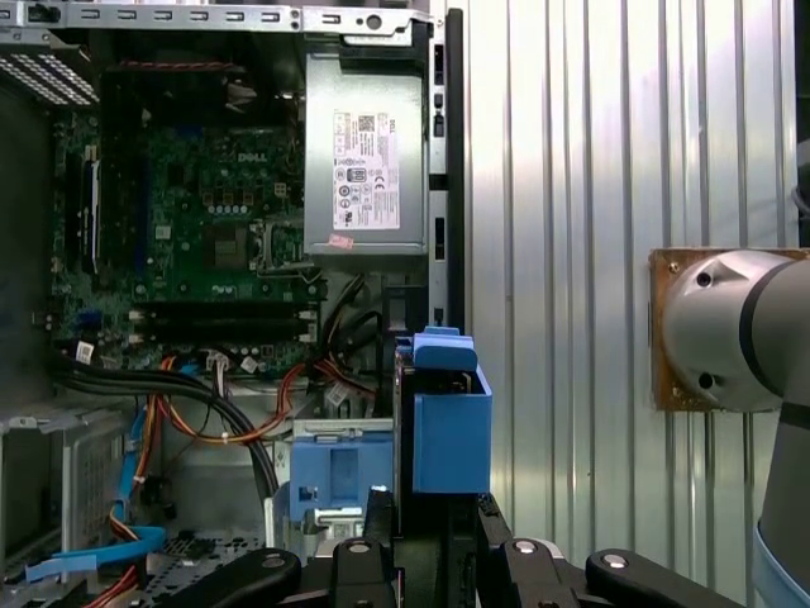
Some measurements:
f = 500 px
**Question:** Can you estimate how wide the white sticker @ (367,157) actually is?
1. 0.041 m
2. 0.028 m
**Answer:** 1.

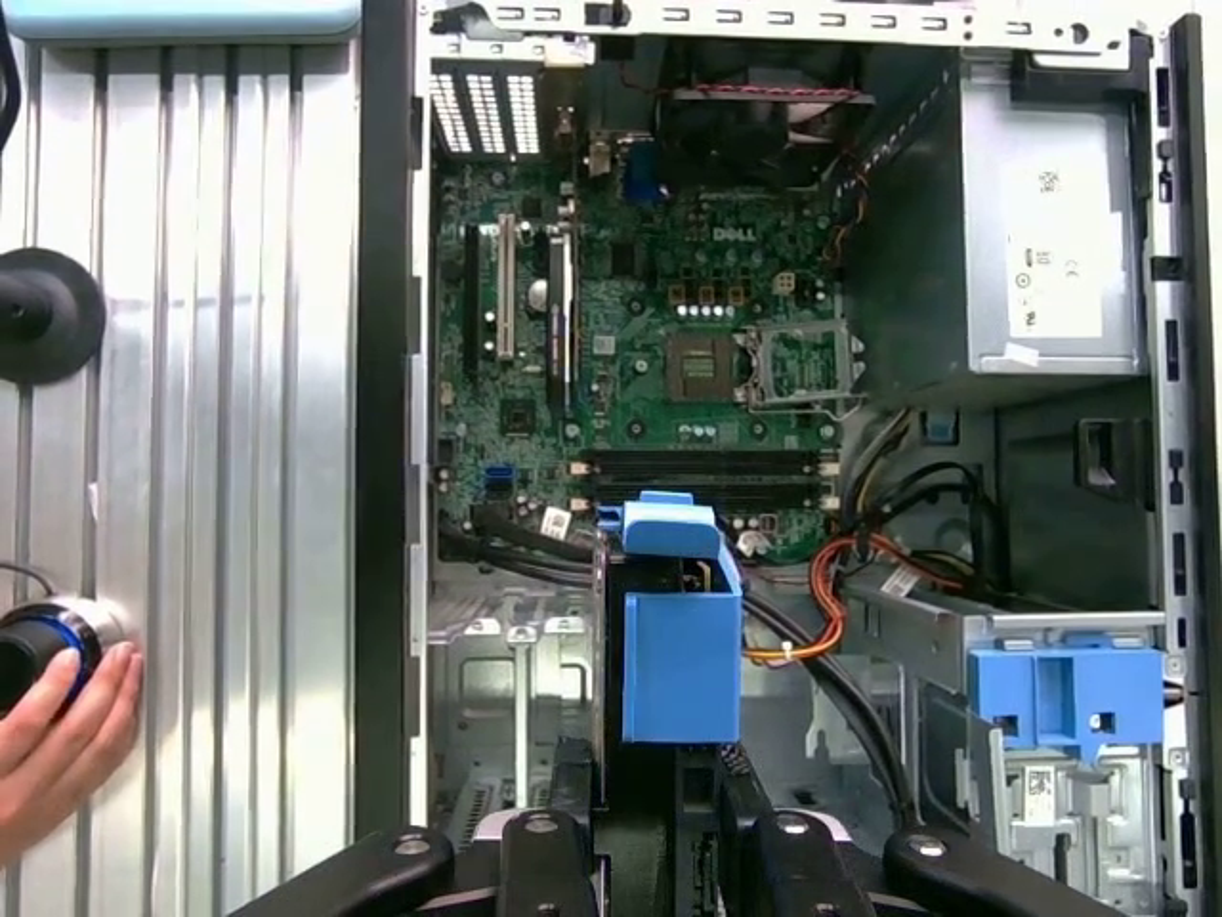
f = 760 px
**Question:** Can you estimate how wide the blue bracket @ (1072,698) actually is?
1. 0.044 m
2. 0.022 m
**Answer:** 1.

